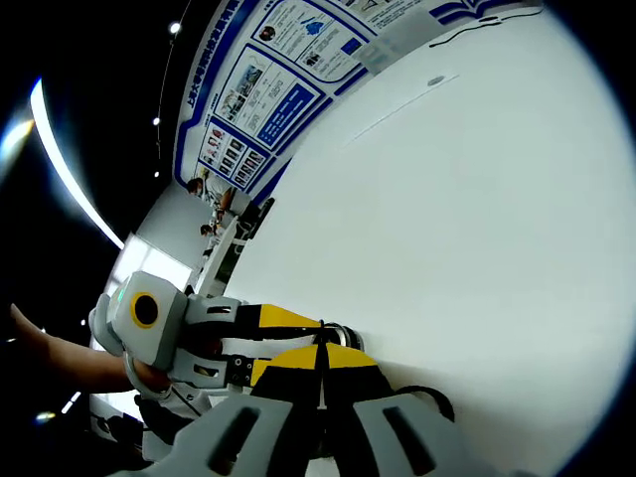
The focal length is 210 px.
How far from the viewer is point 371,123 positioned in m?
0.366

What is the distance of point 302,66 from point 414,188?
86.56 inches

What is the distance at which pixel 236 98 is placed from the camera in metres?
1.967

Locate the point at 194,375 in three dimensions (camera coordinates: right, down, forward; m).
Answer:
(-0.097, 0.099, 0.115)

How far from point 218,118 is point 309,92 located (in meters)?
1.415

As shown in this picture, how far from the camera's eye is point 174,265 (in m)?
3.700

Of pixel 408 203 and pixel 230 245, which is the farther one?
pixel 230 245

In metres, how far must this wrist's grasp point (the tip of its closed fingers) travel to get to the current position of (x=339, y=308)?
0.055

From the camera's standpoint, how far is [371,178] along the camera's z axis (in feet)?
0.833

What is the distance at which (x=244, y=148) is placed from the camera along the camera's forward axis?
107.21 inches

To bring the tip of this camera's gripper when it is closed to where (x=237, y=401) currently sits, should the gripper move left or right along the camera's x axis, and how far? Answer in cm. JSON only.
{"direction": "left", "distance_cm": 3.1}

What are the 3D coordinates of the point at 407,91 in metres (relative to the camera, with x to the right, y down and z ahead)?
(0.174, -0.311, 0.316)

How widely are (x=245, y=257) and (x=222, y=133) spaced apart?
285.7 centimetres

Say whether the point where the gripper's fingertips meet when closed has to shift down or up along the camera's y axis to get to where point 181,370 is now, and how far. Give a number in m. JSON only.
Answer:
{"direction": "down", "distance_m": 0.038}

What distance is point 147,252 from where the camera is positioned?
3.394m

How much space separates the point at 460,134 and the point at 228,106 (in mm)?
2898

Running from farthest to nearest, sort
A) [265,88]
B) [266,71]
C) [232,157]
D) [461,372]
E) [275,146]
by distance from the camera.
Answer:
[232,157]
[275,146]
[265,88]
[266,71]
[461,372]

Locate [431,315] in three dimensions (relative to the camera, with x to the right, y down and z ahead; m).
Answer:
(0.066, 0.042, 0.110)

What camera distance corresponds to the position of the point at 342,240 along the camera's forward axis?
0.232m

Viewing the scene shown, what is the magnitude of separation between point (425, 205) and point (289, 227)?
286 mm

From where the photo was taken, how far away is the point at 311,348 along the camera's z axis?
0.102 meters

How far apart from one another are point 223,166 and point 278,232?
343.6 centimetres

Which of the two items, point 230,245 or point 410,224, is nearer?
point 410,224

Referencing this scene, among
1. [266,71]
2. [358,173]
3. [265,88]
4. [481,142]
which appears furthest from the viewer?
[265,88]

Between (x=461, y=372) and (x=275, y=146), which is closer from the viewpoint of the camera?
(x=461, y=372)

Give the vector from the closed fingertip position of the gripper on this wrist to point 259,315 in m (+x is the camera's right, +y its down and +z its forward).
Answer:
(-0.051, -0.009, 0.022)

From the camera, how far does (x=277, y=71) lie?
1.592m
